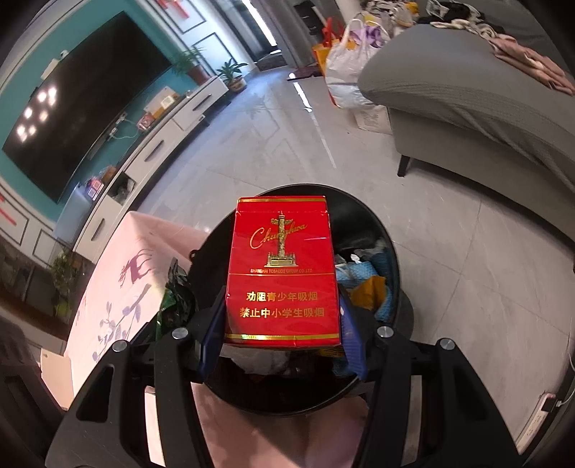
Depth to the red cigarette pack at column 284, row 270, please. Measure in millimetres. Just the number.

111

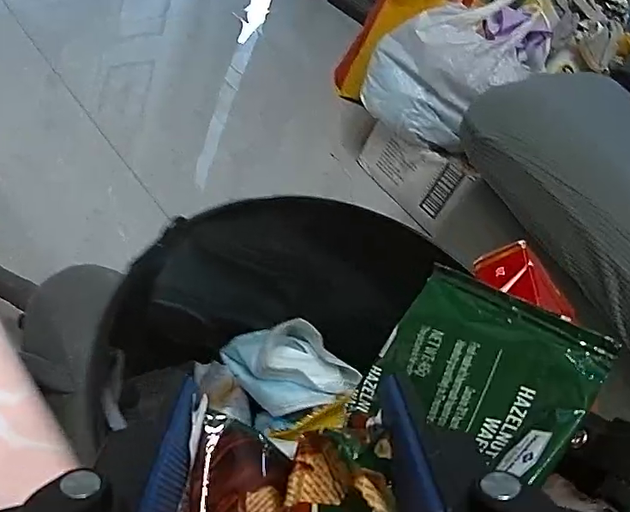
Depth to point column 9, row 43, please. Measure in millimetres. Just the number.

923

